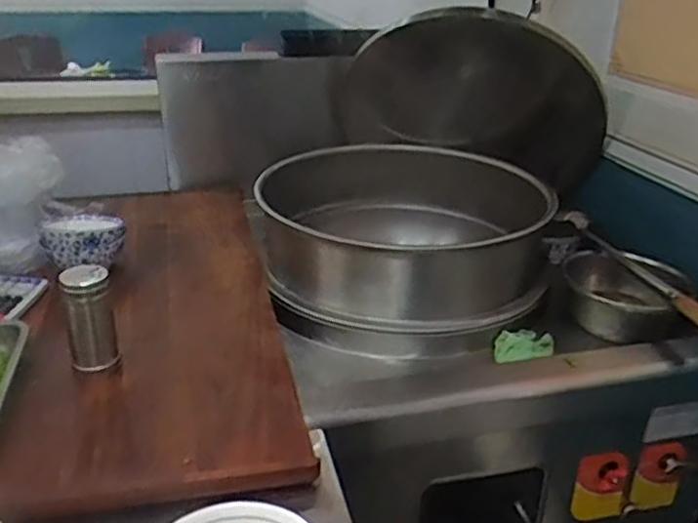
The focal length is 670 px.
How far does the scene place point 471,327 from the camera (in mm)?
1171

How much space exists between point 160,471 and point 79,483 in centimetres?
9.1

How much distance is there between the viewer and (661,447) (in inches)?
45.89

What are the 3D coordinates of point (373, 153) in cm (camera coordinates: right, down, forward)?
(6.1, -27.1, 167.1)

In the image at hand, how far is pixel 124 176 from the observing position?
1745mm

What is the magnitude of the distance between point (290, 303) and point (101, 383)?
382mm

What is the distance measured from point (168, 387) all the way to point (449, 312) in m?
0.55

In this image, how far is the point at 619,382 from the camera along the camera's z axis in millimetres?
1057

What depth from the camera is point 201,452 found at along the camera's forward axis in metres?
0.81

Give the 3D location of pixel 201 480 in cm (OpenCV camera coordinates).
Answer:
(-17.0, 25.3, 77.0)

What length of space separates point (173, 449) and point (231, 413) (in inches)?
3.44

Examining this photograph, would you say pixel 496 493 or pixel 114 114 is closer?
pixel 496 493

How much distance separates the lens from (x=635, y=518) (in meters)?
1.21

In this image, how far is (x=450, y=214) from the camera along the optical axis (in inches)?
62.77

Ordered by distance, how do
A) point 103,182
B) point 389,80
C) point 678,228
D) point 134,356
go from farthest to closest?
1. point 103,182
2. point 389,80
3. point 678,228
4. point 134,356

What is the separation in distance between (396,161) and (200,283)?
2.195 ft

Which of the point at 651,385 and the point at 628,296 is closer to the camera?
the point at 651,385

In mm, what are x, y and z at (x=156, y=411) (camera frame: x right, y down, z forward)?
(-252, 196, 872)

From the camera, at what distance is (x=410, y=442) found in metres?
1.03

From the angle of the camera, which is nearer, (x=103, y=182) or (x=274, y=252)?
(x=274, y=252)

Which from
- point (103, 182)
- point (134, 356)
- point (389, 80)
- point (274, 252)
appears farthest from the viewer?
point (103, 182)

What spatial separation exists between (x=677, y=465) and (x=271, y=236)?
2.886 ft

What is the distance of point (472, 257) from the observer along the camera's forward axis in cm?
114.2
